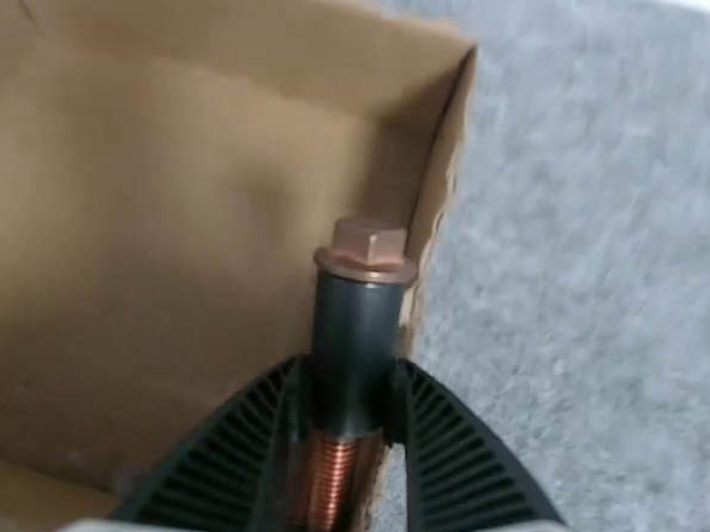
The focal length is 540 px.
**Depth reading at point <630, 47>? I need it in meters. Roughly is fine.**
0.22

**Depth reading at point <102, 479>? I need it in meters. Roughly is fine.**
0.16

**Depth reading at point <362, 352>? I need it in meters. Roughly is fine.**
0.11

**Depth reading at point <192, 40>? I need it in meters. Roughly is fine.**
0.18

**Depth reading at point <151, 99>? I need it in meters. Roughly is fine.**
0.20

